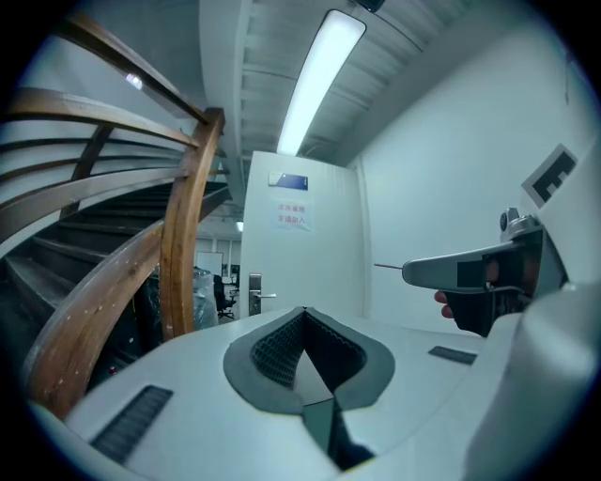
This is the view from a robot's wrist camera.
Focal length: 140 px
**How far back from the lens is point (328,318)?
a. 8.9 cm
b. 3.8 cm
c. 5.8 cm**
a. 8.9 cm

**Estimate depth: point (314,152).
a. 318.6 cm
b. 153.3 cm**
b. 153.3 cm

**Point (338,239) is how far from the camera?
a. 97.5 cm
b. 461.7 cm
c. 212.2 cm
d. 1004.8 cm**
a. 97.5 cm

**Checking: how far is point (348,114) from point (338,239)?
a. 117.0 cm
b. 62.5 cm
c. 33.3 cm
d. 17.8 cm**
a. 117.0 cm

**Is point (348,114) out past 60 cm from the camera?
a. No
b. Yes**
b. Yes

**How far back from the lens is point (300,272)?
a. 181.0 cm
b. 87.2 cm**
b. 87.2 cm

